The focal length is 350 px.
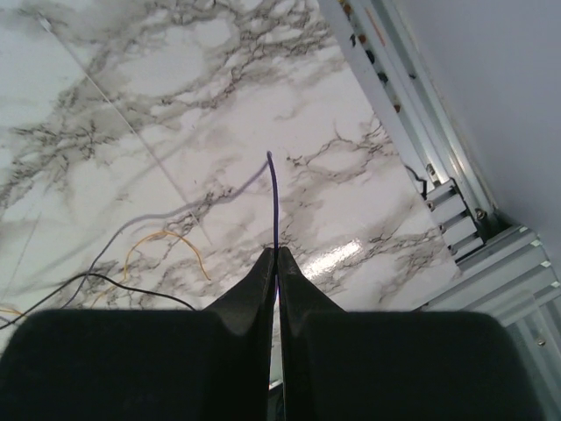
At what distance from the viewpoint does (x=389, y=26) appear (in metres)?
0.340

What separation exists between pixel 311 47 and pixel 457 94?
6.16 inches

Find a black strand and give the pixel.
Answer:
[131,288]

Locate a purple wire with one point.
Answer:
(275, 203)

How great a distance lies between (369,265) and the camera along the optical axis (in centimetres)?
36.9

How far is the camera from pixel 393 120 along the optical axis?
35.1 centimetres

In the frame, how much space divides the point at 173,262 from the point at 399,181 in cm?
24.7

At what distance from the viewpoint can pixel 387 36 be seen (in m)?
0.341

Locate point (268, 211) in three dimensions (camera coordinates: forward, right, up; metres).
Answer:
(0.351, -0.014, 0.001)

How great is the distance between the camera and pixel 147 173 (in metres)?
0.336

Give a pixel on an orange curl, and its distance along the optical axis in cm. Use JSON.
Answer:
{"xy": [163, 232], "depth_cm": 34.9}

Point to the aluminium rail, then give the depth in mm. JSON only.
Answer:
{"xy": [413, 96], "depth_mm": 355}

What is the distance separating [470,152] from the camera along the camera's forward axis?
383 millimetres

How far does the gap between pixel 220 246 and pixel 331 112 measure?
174mm

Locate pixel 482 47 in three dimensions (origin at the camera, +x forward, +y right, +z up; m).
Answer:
(0.277, 0.163, 0.134)

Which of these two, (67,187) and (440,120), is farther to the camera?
(440,120)

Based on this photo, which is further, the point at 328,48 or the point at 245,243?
the point at 245,243

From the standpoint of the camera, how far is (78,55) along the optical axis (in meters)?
0.309

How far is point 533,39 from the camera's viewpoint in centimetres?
23.0

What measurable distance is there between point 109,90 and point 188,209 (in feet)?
0.431

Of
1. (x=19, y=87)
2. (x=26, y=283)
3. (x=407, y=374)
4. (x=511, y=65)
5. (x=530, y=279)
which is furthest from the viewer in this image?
(x=530, y=279)
